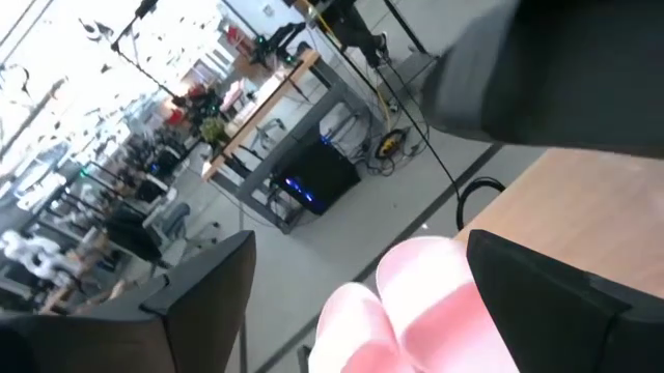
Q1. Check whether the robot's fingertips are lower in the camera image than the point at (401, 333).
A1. No.

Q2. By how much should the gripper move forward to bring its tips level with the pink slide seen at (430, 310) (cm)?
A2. 10.7cm.

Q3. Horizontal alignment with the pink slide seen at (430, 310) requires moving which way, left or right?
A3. Right.

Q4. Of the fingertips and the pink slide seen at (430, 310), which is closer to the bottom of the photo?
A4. The pink slide seen at (430, 310).

